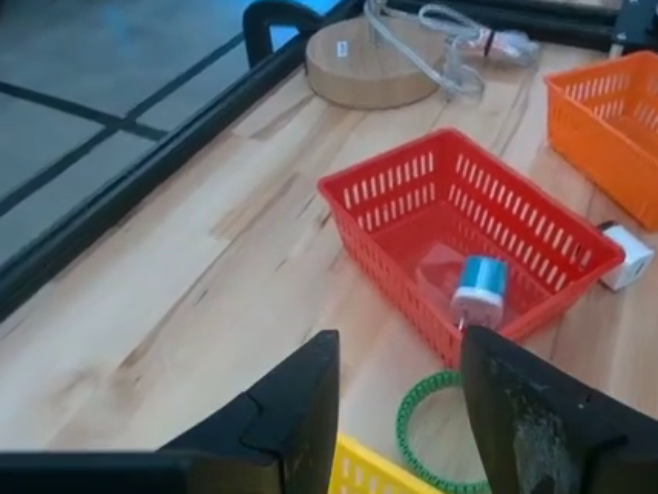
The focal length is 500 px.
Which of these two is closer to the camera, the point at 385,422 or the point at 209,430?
the point at 209,430

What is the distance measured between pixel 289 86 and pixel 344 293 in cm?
28.0

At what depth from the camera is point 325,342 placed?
97 mm

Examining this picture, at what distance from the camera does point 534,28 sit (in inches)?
21.84

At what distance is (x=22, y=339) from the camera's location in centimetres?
32.4

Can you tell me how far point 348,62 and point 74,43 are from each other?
2.833 m

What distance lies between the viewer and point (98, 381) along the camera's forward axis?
0.297 meters

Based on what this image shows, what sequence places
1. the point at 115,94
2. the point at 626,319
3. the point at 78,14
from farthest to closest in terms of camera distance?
the point at 78,14 → the point at 115,94 → the point at 626,319

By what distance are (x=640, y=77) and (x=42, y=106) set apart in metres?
2.516

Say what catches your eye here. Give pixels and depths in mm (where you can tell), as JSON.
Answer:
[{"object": "orange basket", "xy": [657, 111], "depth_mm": 406}, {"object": "red basket", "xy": [471, 232], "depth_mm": 352}, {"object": "green ring", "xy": [422, 438]}, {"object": "little white block", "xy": [631, 253]}]

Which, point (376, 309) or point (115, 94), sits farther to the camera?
point (115, 94)

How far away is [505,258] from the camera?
1.089 feet

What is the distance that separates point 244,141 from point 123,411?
26.0cm

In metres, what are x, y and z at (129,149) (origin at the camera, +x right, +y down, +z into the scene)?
(-0.787, -0.385, 2.027)

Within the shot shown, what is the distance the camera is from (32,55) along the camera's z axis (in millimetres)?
2718

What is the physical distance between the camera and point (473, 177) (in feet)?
1.120

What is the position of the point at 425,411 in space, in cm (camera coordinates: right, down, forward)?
(5.3, 9.0, 26.6)

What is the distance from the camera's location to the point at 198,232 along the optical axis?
379 millimetres
